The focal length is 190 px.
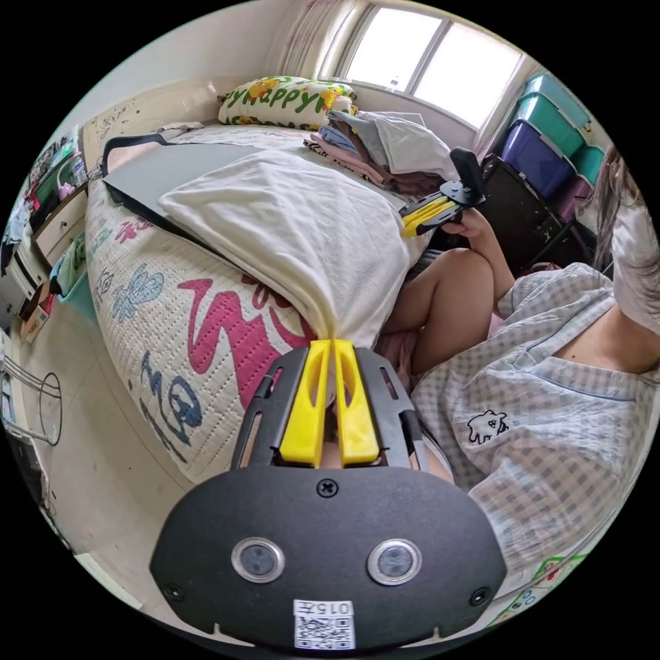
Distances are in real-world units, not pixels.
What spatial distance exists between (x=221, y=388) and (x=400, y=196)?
26.52 inches

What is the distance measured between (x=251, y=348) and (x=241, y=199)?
0.719 ft

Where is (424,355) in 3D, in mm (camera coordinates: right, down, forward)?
(261, 50, 515)

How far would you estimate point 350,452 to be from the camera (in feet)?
0.20

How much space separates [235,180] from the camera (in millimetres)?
226

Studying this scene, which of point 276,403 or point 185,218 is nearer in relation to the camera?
point 276,403

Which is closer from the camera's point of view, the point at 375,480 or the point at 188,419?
the point at 375,480

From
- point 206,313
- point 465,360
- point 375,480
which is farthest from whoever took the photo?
point 465,360

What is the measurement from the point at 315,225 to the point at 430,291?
14.94 inches

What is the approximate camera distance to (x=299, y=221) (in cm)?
22.0

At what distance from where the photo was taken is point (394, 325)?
1.996 ft

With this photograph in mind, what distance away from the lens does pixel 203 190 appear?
8.16 inches

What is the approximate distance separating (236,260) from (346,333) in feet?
0.51

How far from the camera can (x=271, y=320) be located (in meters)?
0.19

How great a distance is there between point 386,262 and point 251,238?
18.4cm

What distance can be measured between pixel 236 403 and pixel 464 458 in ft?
1.33

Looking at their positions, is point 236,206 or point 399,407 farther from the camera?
point 236,206

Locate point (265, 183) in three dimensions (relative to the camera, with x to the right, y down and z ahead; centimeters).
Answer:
(-10.5, -23.6, 22.8)

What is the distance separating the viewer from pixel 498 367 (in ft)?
0.91

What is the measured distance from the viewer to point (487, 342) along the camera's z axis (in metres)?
0.34

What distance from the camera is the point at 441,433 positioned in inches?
13.84

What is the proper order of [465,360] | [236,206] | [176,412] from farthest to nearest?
[465,360]
[236,206]
[176,412]

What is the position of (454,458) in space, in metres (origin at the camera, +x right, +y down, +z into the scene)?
(0.244, 0.246, 0.298)
